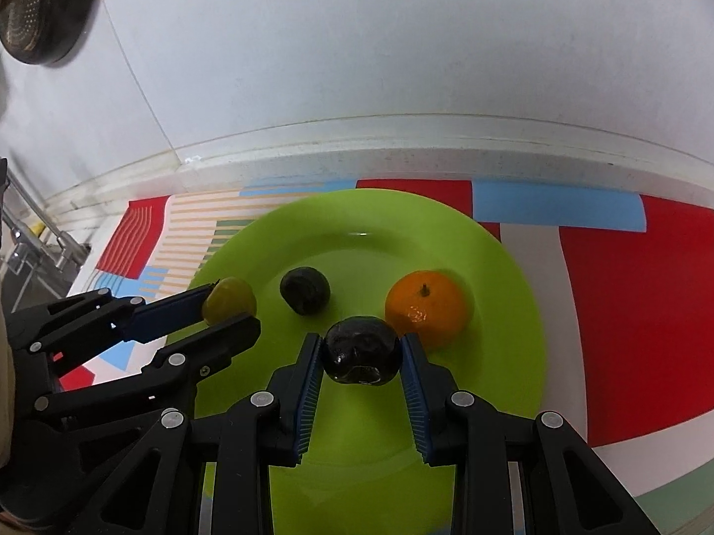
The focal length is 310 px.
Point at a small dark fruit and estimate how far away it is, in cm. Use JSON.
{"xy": [305, 291], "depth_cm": 16.5}
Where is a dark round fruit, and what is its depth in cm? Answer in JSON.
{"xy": [360, 357], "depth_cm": 10.6}
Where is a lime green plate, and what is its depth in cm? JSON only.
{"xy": [501, 394], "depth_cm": 12.3}
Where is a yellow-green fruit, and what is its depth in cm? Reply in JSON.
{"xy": [228, 298], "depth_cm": 14.1}
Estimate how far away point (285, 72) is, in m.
0.18
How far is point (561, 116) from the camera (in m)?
0.17
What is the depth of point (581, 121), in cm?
16.5
